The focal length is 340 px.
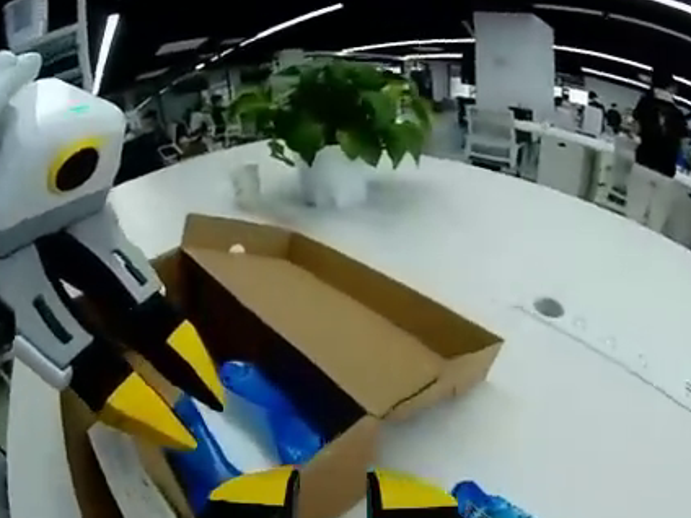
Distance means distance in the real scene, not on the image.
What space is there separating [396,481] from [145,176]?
5.291 ft

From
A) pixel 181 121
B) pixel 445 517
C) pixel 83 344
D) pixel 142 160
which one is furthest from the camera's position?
pixel 181 121

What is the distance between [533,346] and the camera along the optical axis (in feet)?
1.012

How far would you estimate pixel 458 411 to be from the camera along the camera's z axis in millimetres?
249

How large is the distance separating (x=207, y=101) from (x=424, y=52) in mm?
3809

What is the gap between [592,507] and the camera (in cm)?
15.1

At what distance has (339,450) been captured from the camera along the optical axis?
0.140 m

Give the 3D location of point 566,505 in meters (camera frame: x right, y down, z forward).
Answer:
(0.161, 0.164, 0.158)

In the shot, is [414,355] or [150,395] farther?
[414,355]

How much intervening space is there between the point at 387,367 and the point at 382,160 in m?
0.945

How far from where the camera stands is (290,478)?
0.291 feet

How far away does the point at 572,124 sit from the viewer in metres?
3.983

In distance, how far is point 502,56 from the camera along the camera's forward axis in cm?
421.2

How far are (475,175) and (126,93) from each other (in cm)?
633.8

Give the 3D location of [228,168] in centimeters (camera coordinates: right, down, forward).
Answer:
(-40.9, -33.4, 115.9)

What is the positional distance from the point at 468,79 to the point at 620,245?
5.358 meters

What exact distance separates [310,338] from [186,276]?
201 millimetres

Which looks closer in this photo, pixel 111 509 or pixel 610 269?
pixel 111 509

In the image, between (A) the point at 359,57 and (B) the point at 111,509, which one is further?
(A) the point at 359,57

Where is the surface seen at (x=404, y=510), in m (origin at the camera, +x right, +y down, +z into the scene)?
(0.016, 0.062, 0.069)

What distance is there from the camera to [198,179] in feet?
3.492

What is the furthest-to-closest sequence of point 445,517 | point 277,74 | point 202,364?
point 277,74 > point 202,364 > point 445,517

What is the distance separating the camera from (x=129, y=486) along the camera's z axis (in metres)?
0.130
